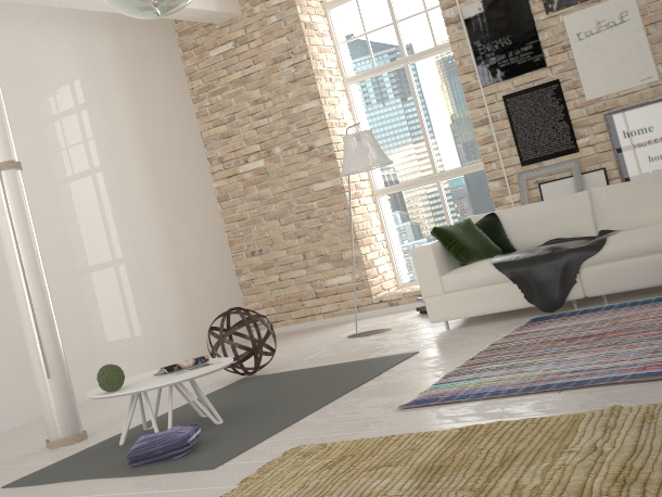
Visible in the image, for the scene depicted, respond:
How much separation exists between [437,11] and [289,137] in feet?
6.49

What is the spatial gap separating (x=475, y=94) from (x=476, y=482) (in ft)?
21.6

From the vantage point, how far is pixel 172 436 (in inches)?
194

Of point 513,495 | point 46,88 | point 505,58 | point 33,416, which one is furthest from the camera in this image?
point 505,58

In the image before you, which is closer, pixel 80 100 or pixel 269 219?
pixel 80 100

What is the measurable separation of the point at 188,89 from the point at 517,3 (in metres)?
3.69

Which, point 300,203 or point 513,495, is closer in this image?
point 513,495

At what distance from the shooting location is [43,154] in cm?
862

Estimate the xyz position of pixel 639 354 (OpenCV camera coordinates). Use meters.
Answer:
(1.46, 0.51, 5.17)

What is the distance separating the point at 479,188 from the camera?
34.2 ft

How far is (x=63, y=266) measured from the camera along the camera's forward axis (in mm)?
8558

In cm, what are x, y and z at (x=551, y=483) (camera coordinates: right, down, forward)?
(67, 74, 329)

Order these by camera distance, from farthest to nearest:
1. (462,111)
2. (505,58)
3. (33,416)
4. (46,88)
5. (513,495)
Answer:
1. (462,111)
2. (505,58)
3. (46,88)
4. (33,416)
5. (513,495)

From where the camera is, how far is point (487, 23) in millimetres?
9439

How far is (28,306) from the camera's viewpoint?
613 centimetres

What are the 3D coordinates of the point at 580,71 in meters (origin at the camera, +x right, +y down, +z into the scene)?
(2.14, -1.57, 9.14)

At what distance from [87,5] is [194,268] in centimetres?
312

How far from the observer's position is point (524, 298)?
7.47m

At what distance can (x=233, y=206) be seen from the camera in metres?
10.9

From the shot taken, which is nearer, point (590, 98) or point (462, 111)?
point (590, 98)

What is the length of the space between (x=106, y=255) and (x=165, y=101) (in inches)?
87.8

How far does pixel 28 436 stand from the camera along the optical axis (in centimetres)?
694

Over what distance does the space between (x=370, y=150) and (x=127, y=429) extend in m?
3.49
